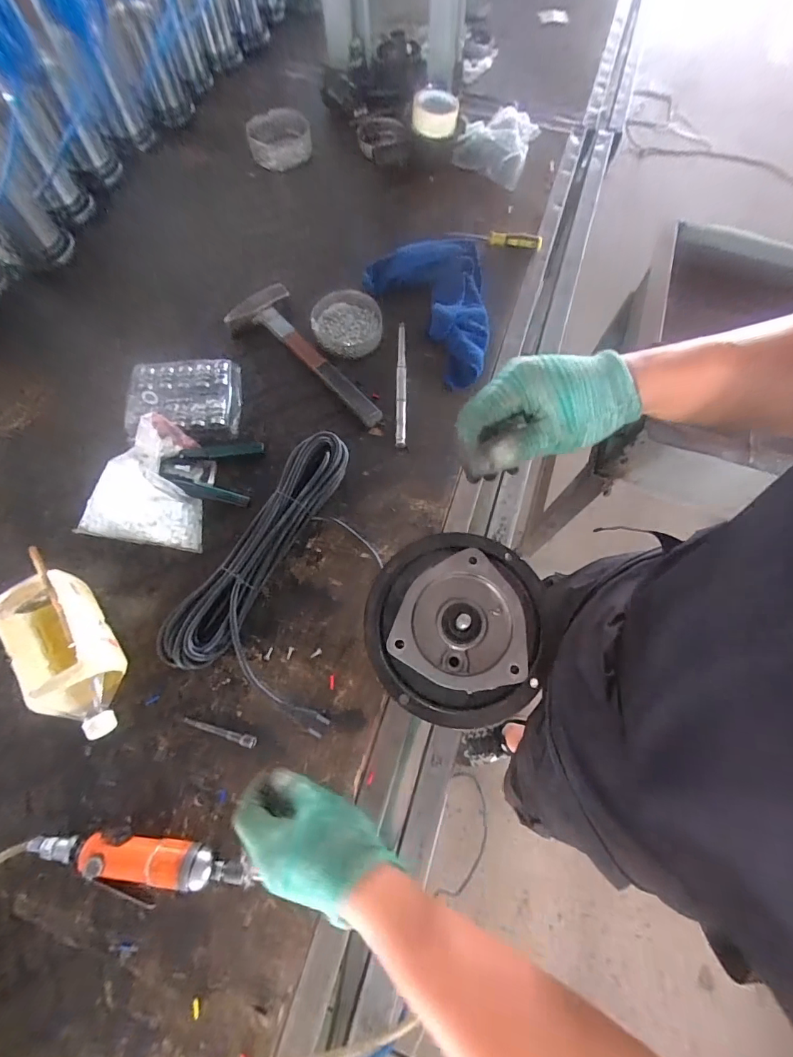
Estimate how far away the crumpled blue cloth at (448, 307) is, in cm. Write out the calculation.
Edges: (451, 237), (452, 389)
Real size: about 27.0 cm
Size in pixels = sqrt((452 - 451)^2 + (389 - 237)^2) = 152 px
Focal length: about 430 px
Distance = focal length * real size / size in pixels = 430 * 27.0 / 152 = 76.4 cm
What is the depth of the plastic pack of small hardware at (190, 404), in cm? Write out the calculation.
Edges: (126, 400), (242, 397)
Real size: about 19.3 cm
Size in pixels = sqrt((242 - 126)^2 + (400 - 397)^2) = 116 px
Distance = focal length * real size / size in pixels = 430 * 19.3 / 116 = 71.5 cm
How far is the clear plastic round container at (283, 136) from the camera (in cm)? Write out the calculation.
Edges: (246, 140), (312, 140)
Real size: about 14.7 cm
Size in pixels = 312 - 246 = 66 px
Distance = focal length * real size / size in pixels = 430 * 14.7 / 66 = 95.8 cm
